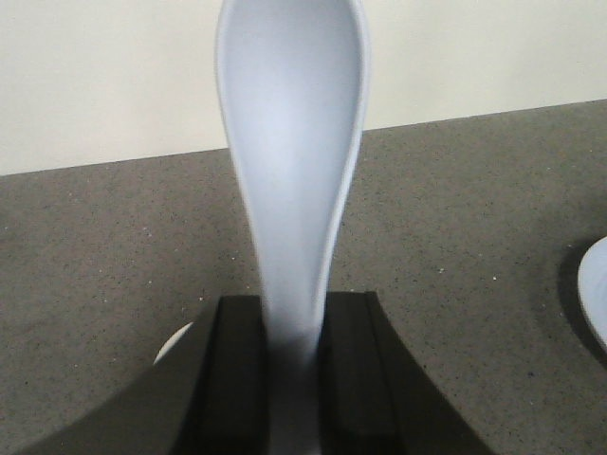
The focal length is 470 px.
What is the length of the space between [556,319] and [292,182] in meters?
0.49

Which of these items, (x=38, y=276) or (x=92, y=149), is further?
(x=92, y=149)

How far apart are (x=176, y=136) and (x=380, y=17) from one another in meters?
0.32

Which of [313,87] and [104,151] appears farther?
[104,151]

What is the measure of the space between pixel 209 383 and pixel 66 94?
60.5 centimetres

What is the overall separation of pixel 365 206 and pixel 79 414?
39.0cm

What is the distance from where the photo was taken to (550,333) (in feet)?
1.57

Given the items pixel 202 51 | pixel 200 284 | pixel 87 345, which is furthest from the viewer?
pixel 202 51

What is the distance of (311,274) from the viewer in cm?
9.9

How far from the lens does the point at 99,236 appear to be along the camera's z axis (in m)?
0.58

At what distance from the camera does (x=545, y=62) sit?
70.3 centimetres

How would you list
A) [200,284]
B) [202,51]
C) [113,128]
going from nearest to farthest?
[200,284]
[202,51]
[113,128]

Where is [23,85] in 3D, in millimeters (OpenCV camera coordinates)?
(-326, -149, 576)

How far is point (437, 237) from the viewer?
0.57 meters

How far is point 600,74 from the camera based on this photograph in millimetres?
741

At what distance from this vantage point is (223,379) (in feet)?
0.27

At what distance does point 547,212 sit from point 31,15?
654 mm

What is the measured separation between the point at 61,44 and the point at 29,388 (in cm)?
37.7

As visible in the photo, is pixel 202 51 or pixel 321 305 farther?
pixel 202 51

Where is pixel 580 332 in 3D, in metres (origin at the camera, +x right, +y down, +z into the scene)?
(0.294, 0.126, 0.478)

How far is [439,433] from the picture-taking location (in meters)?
0.07

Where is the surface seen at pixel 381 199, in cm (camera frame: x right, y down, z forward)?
(11.9, -1.1, 61.8)

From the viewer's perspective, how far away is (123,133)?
2.127 ft
